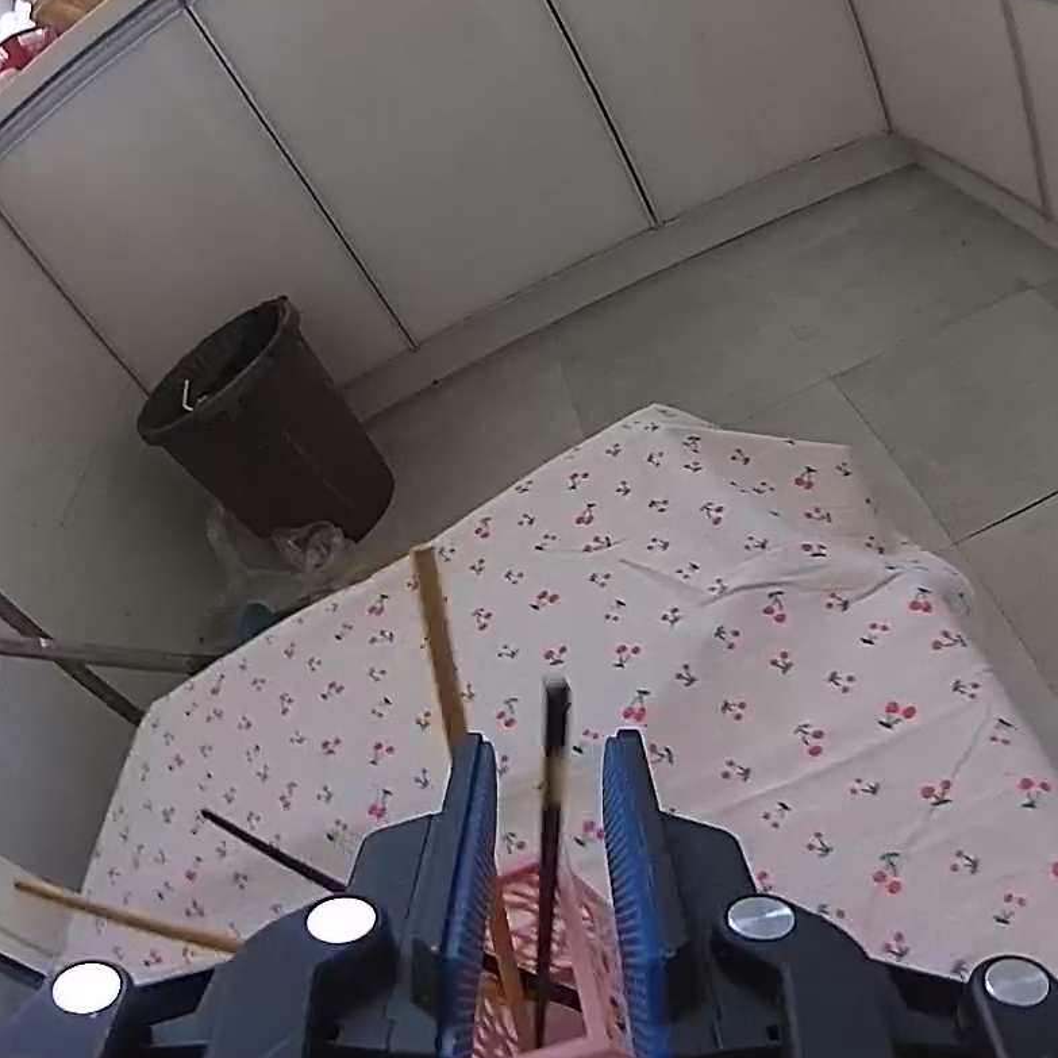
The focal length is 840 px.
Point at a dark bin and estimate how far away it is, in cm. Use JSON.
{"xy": [249, 411], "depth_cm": 93.7}
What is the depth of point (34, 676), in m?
0.757
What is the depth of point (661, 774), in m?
0.382
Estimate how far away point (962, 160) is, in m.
0.925
